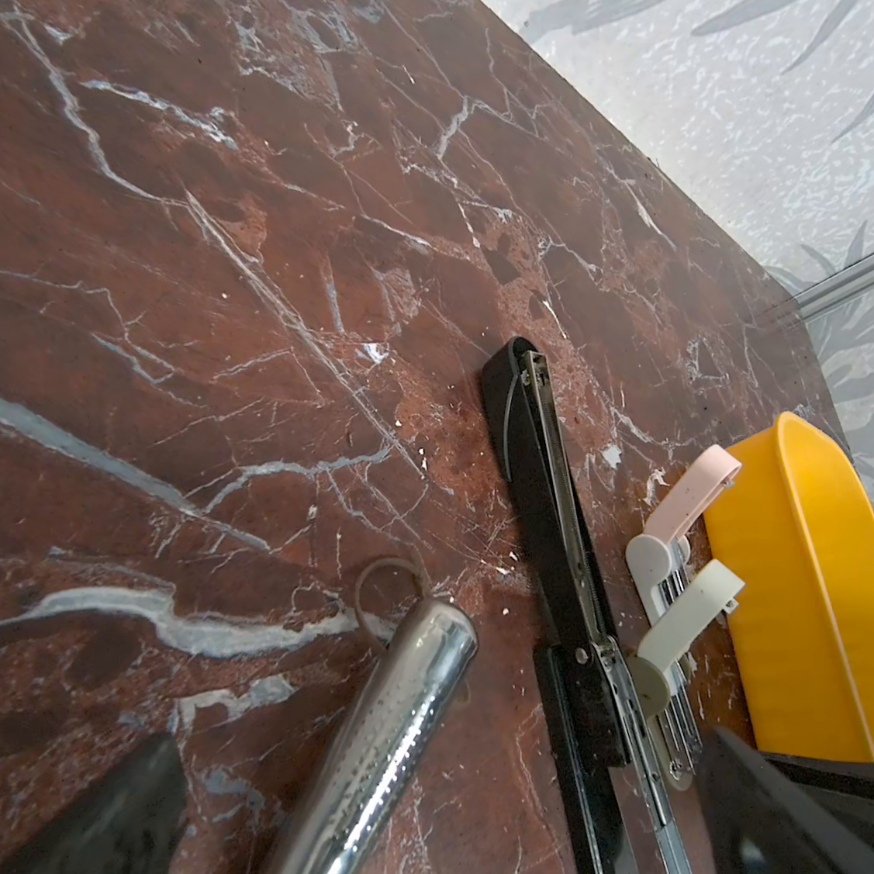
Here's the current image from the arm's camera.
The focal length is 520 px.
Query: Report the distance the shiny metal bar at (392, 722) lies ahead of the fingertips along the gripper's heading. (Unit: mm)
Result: 43
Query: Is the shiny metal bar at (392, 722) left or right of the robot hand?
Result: left
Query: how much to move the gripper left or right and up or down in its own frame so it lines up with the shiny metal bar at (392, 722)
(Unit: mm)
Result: 12 to the left, 44 down
